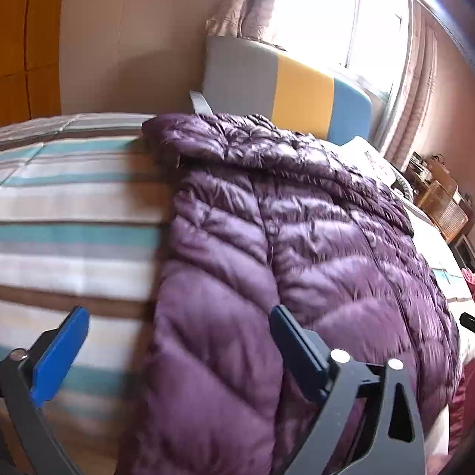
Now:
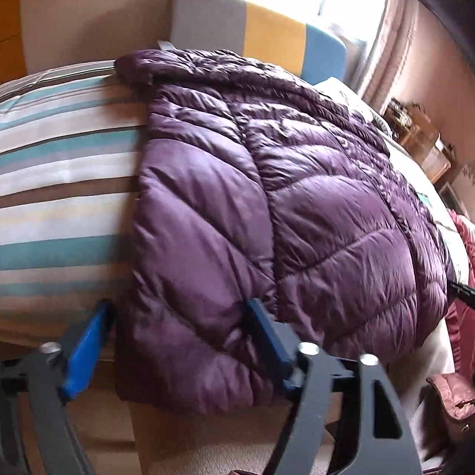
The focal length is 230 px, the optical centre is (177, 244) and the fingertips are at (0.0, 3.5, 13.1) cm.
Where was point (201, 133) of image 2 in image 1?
[226, 258]
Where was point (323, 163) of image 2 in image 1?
[349, 287]
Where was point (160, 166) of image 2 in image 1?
[176, 313]
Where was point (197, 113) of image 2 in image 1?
[224, 221]
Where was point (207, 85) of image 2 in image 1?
[238, 172]
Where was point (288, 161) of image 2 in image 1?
[313, 292]
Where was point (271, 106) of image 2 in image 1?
[304, 203]
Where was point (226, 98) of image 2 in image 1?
[257, 190]
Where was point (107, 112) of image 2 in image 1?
[130, 194]
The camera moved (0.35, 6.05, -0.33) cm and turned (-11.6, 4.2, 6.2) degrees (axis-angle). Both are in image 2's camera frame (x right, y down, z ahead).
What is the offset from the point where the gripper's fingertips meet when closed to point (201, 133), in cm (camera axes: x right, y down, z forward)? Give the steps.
Same point in image 1: (226, 258)
Lens distortion: too large to triangulate
Depth by eye ≈ 16.2 cm
Right of the camera ≈ 1.9 cm
Down from the camera ≈ -8.5 cm
From the fingertips = (right, down, depth) - fingertips = (1.9, -8.5, 16.2) - (0.0, 3.5, 13.1) = (1.9, -12.0, 3.1) cm
Is that point where the fingertips would close? no
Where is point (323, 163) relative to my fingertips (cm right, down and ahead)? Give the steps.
Same point in image 1: (349, 287)
Lens distortion: too large to triangulate
Depth by eye ≈ 16.1 cm
Right of the camera ≈ 12.7 cm
Down from the camera ≈ -7.0 cm
From the fingertips = (right, down, depth) - fingertips = (12.7, -7.0, 16.1) - (0.0, 3.5, 13.1) = (12.7, -10.5, 3.0) cm
Is that point where the fingertips would close? no
